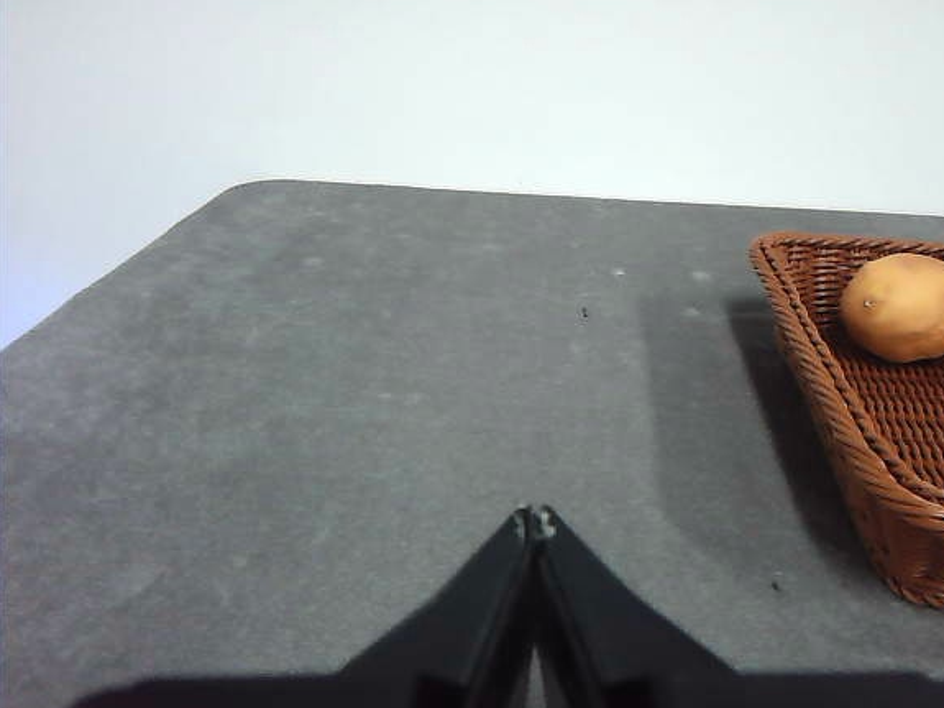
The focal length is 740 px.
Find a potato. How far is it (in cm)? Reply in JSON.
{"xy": [911, 304], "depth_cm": 40.8}
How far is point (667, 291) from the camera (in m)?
0.549
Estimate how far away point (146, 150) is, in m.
0.732
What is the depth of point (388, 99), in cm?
70.0
